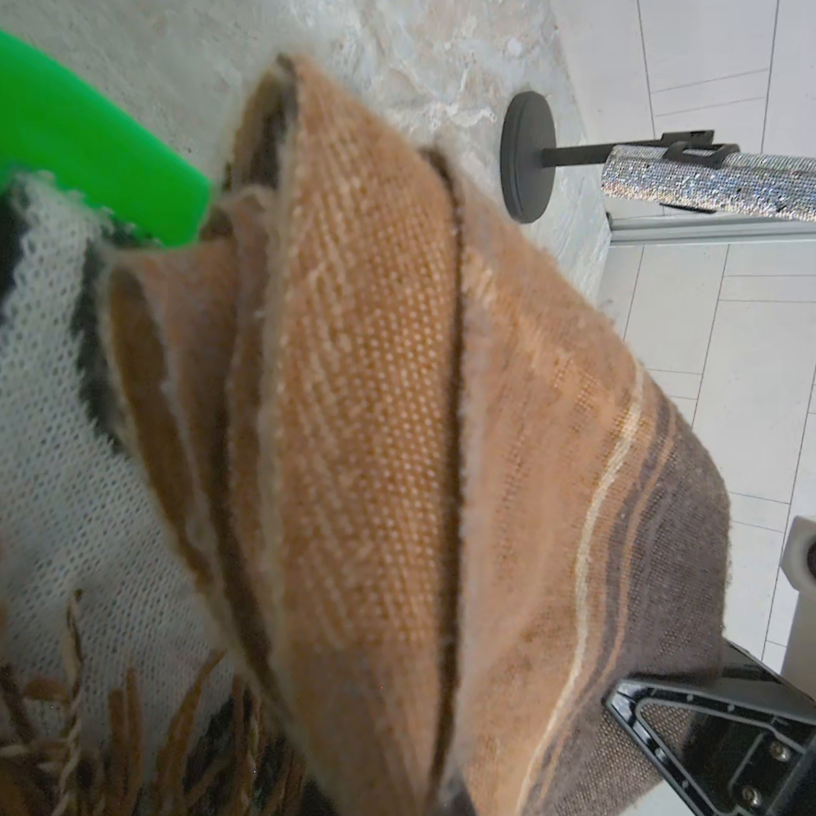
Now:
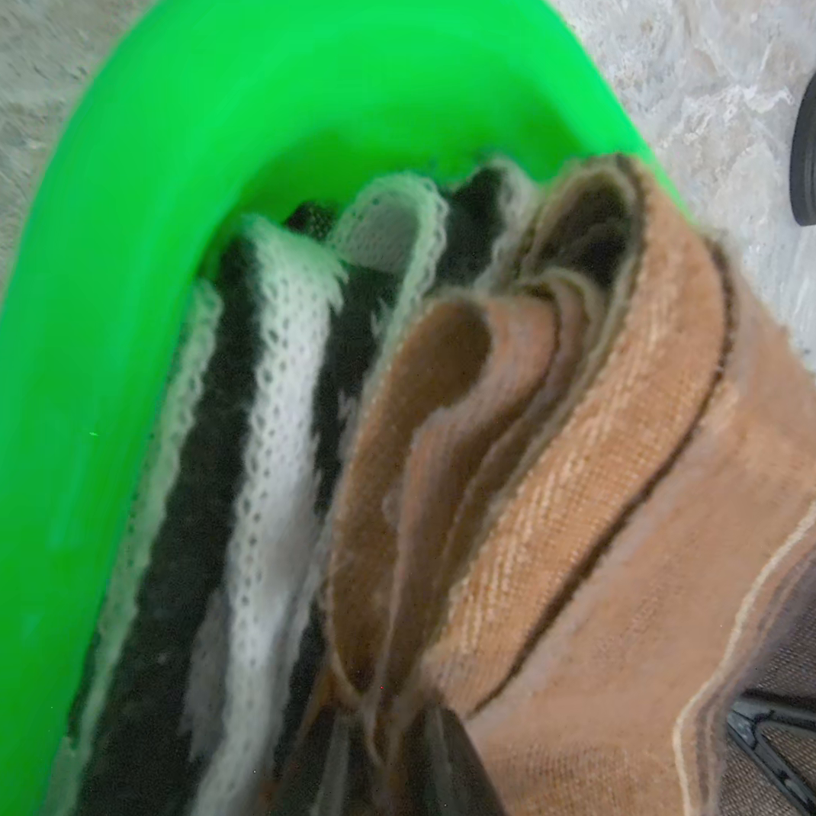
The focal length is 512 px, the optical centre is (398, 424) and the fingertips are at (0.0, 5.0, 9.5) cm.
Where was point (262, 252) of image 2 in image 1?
out of view
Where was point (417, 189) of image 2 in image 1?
out of view
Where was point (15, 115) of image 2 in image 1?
out of view
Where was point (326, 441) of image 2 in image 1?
out of view
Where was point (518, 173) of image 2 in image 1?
[40, 183]
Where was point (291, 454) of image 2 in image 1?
out of view
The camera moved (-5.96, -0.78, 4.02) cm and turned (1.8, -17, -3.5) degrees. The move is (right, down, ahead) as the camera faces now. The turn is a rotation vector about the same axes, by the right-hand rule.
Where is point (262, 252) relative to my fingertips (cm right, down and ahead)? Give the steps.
In image 1: out of view, so can't triangulate
Estimated depth ≈ 7.8 cm
Right of the camera = (x - centre x) * depth / focal length = (262 - 398) * 7.8 / 512 = -2.1 cm
Down from the camera = (y - centre y) * depth / focal length = (252 - 424) * 7.8 / 512 = -2.6 cm
From the fingertips = (right, down, depth) - fingertips = (-2.1, -2.6, 7.8) - (0.0, 5.0, 9.5) = (-2.1, -7.6, -1.7) cm
Between the fingers? no
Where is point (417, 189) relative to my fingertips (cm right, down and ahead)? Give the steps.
In image 1: out of view, so can't triangulate
Estimated depth ≈ 9.1 cm
Right of the camera ≈ 0.3 cm
Down from the camera ≈ -3.9 cm
From the fingertips = (right, down, depth) - fingertips = (0.3, -3.9, 9.1) - (0.0, 5.0, 9.5) = (0.3, -8.9, -0.4) cm
Between the fingers? no
